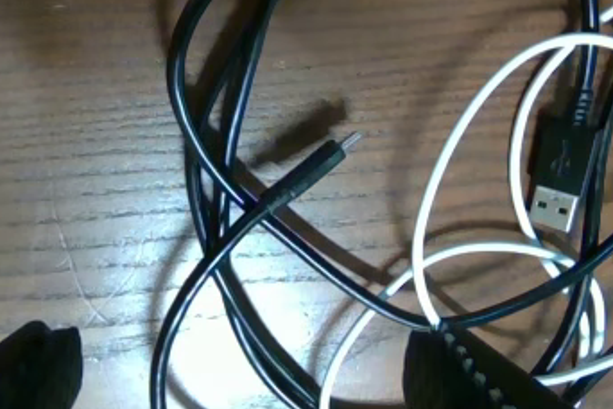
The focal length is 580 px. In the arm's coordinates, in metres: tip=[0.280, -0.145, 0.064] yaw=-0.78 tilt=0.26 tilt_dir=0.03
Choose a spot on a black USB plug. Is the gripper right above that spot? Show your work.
Black USB plug: at (567, 140)
Where the gripper would land: (197, 204)
Offset right in the picture ≈ 0.110 m
Offset up in the picture ≈ 0.016 m
Picture right, in the arm's axes = (cos(yaw), sin(yaw)) = (cos(-0.78), sin(-0.78)) = (0.711, -0.703)
Picture up, in the arm's axes = (-sin(yaw), cos(yaw)) = (0.703, 0.711)
Move = offset right × picture right + offset up × picture up = 0.110 × (0.711, -0.703) + 0.016 × (0.703, 0.711) = (0.089, -0.066) m
Goal = tip + move = (0.280, -0.145) + (0.089, -0.066) = (0.369, -0.211) m
Length of the move = √(0.089² + (-0.066)²) = 0.111 m
Lined up (within 0.02 m)? 0.111 ≥ 0.02, so no
